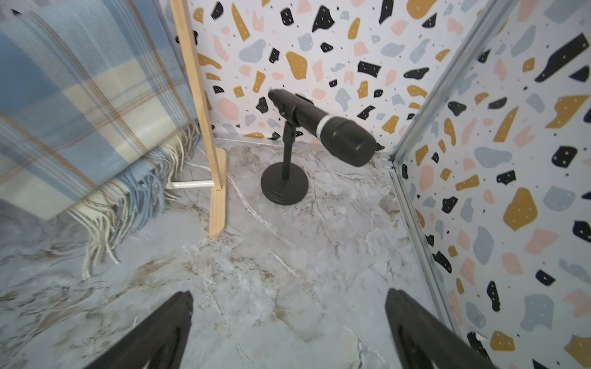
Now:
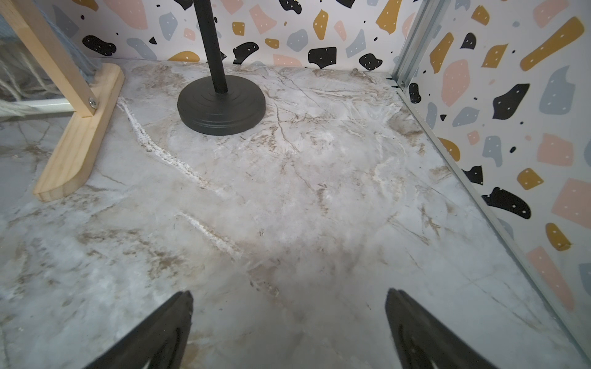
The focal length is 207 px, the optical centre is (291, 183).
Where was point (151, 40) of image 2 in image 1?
[237, 125]
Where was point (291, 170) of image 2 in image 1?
[321, 232]
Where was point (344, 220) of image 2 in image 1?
[347, 264]
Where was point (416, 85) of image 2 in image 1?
[406, 166]
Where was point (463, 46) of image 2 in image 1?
[432, 158]
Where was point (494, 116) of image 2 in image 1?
[442, 209]
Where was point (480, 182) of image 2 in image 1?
[432, 245]
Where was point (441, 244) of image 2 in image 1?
[393, 283]
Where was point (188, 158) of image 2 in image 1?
[269, 219]
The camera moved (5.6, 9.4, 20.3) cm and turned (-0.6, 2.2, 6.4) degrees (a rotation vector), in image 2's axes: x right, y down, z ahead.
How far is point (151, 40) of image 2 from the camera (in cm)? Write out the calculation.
In image 1: (237, 125)
Lens distortion: small, but non-square pixels can throw off triangulation
Depth ≈ 35.6 cm
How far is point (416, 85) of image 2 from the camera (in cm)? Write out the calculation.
In image 1: (406, 166)
Lens distortion: small, but non-square pixels can throw off triangulation
Depth ≈ 38.9 cm
